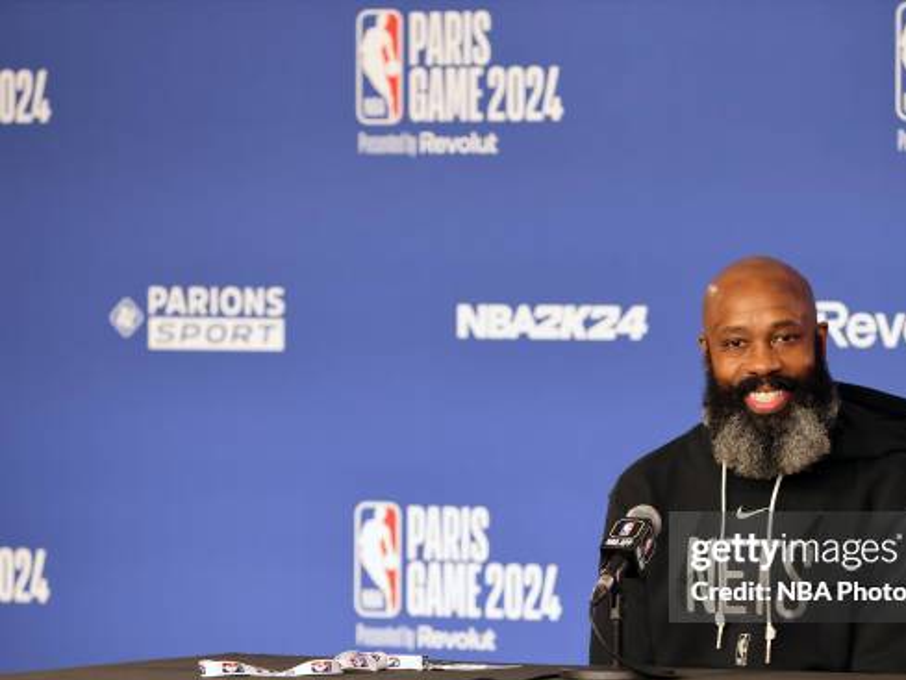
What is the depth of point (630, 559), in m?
5.75
